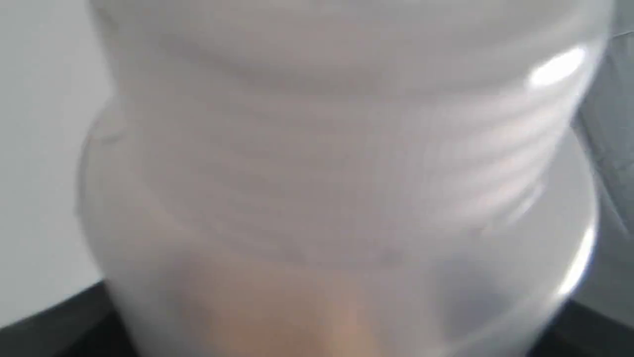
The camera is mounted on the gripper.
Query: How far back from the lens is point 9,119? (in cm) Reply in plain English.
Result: The distance between the lens and point 9,119 is 26.3 cm.
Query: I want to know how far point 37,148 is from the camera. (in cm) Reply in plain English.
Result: From the lens, point 37,148 is about 27.3 cm away.
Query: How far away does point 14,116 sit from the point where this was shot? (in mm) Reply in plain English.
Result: In camera coordinates, point 14,116 has a depth of 265 mm.
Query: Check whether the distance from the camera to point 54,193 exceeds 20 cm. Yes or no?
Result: yes
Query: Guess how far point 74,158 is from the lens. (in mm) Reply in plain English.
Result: The distance between the lens and point 74,158 is 289 mm.
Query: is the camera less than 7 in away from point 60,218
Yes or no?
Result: no
